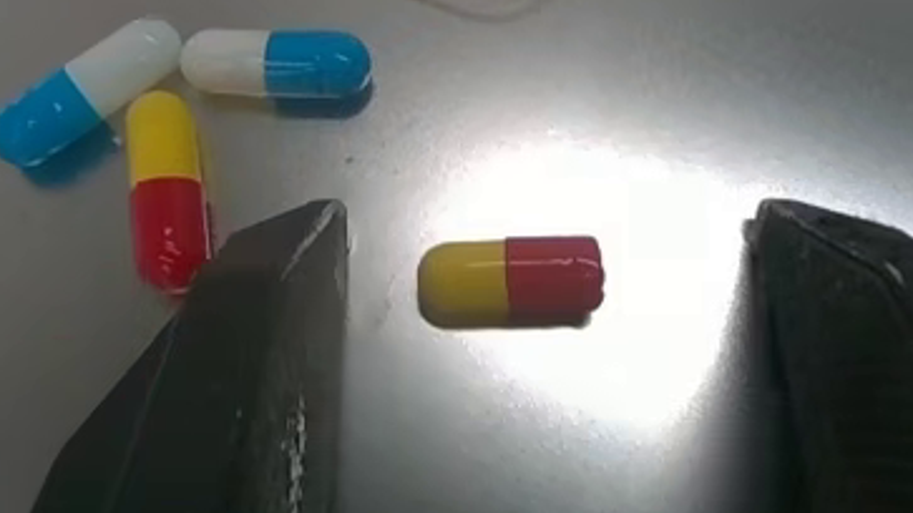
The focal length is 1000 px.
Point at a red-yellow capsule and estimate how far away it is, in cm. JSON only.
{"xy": [494, 282], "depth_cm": 10.0}
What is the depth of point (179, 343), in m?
0.078
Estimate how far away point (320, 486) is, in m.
0.094
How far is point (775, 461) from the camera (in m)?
0.095
